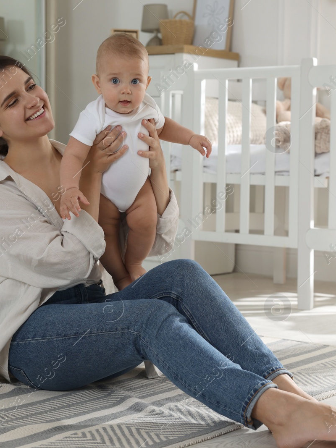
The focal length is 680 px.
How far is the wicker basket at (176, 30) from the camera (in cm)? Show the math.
Endpoints: (160, 28), (194, 28)
Physical size ≈ 17.1 cm
Apparent size = 194 − 160 = 34 px
Distance = focal length × physical size ÷ apparent size = 680 × 17.1 ÷ 34 = 342.0 cm
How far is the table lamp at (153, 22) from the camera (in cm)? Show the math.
Endpoints: (156, 3), (152, 46)
Physical size ≈ 21.8 cm
Apparent size = √((156 − 152)² + (46 − 3)²) = 43 px
Distance = focal length × physical size ÷ apparent size = 680 × 21.8 ÷ 43 = 344.7 cm
